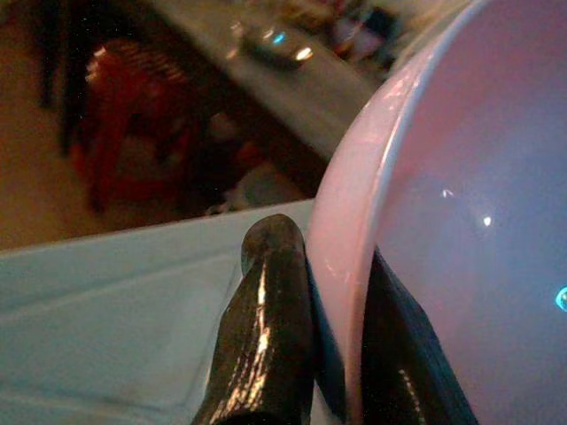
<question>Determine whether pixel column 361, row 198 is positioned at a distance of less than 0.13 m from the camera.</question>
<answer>yes</answer>
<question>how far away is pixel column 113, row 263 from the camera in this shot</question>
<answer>~0.151 m</answer>
